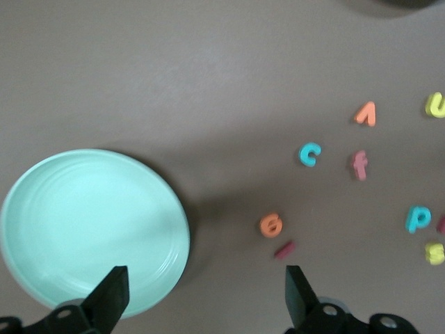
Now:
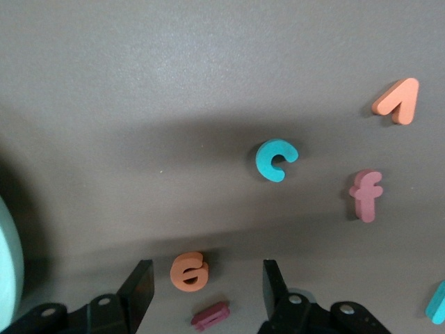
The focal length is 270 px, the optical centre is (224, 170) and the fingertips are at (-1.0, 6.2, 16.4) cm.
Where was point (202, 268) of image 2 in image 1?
[278, 221]
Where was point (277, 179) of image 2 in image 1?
[312, 164]
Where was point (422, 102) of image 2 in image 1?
[378, 114]
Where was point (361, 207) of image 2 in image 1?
[358, 172]
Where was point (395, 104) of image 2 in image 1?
[365, 116]
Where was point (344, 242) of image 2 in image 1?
[352, 194]
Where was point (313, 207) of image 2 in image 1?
[332, 176]
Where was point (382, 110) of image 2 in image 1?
[359, 120]
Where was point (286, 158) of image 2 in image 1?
[315, 153]
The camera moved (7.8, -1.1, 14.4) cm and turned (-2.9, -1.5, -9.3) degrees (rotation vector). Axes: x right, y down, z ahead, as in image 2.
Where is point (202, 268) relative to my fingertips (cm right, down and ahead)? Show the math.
In image 1: (278, 221)
Lens distortion: small
With the camera's turn undone = (278, 221) rotated by (2.9, 1.5, 9.3) degrees = (277, 216)
Parallax in x = 277 - 202 = 75 px
Pixels from centre = 277 - 224 = 53 px
Depth = (focal length * move right - pixels from centre * move ahead) / parallax = (270 * 7.8 - 53 * 14.4) / 75 = (2106 - 763.2) / 75 = 1342.8 / 75 = 17.9 cm
Right of the camera = (x - centre x) * depth / focal length = (202 - 224) * 17.9 / 270 = -1.5 cm
Down from the camera = (y - centre y) * depth / focal length = (268 - 170) * 17.9 / 270 = 6.5 cm
Offset = (right, down, depth) - fingertips = (-1.5, 6.5, 17.9) - (-1.0, 6.2, 16.4) = (-0.5, 0.3, 1.5) cm
Would the fingertips close on that exact spot? no
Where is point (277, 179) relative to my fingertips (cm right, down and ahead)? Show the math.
In image 1: (312, 164)
Lens distortion: small
With the camera's turn undone = (312, 164) rotated by (2.9, 1.5, 9.3) degrees = (321, 165)
Parallax in x = 321 - 277 = 44 px
Pixels from centre = 321 - 224 = 97 px
Depth = (focal length * move right - pixels from centre * move ahead) / parallax = (270 * 7.8 - 97 * 14.4) / 44 = (2106 - 1396.8) / 44 = 709.2 / 44 = 16.1 cm
Right of the camera = (x - centre x) * depth / focal length = (277 - 224) * 16.1 / 270 = 3.2 cm
Down from the camera = (y - centre y) * depth / focal length = (179 - 170) * 16.1 / 270 = 0.5 cm
Offset = (right, down, depth) - fingertips = (3.2, 0.5, 16.1) - (-1.0, 6.2, 16.4) = (4.2, -5.7, -0.3) cm
Would the fingertips close on that exact spot? no
